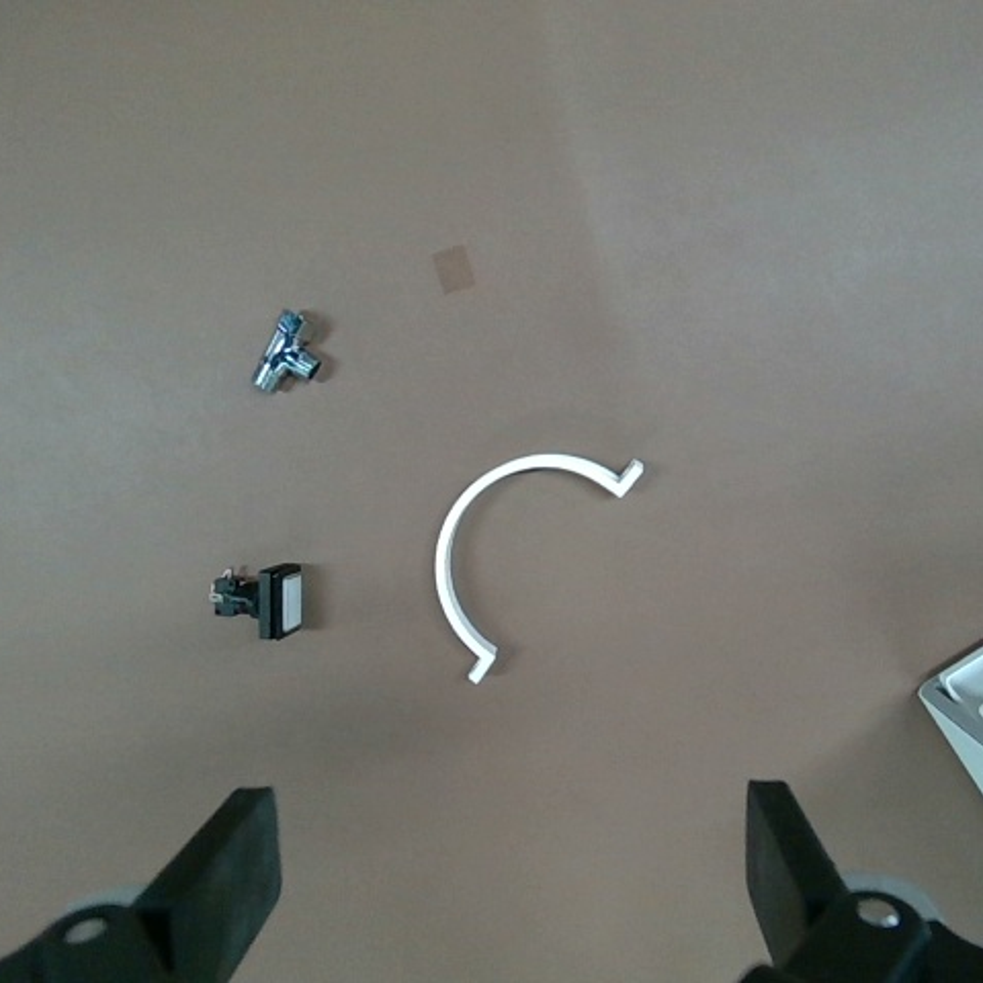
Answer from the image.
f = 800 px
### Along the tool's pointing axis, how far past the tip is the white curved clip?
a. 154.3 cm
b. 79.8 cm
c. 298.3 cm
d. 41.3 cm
d. 41.3 cm

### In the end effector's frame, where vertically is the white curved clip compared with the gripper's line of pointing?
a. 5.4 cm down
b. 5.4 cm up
b. 5.4 cm up

